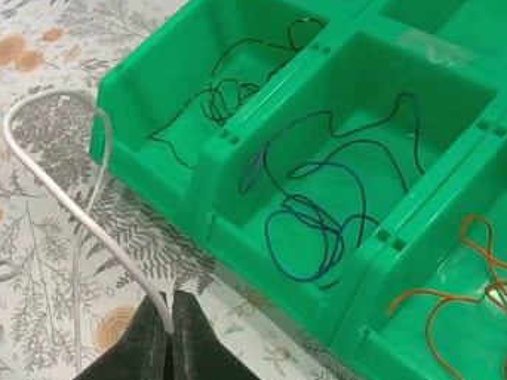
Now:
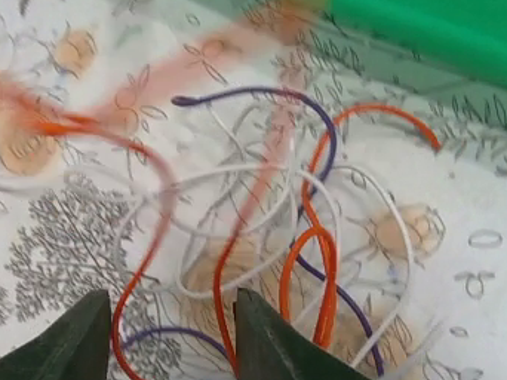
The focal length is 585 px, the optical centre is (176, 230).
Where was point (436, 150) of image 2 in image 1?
out of view
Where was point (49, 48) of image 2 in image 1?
hidden
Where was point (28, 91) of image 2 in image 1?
hidden
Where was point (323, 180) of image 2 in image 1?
out of view
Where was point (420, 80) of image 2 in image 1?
out of view
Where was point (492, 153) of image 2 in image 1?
out of view
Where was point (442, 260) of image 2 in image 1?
out of view
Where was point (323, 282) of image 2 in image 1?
out of view
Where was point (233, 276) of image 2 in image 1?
out of view
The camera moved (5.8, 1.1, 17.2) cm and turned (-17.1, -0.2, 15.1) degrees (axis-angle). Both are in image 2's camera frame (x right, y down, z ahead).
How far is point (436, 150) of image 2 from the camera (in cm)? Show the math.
In image 1: out of view, so can't triangulate
Depth by eye ≈ 17.3 cm
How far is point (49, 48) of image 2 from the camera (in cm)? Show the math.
In image 1: hidden, so can't triangulate
Depth by eye ≈ 23.2 cm
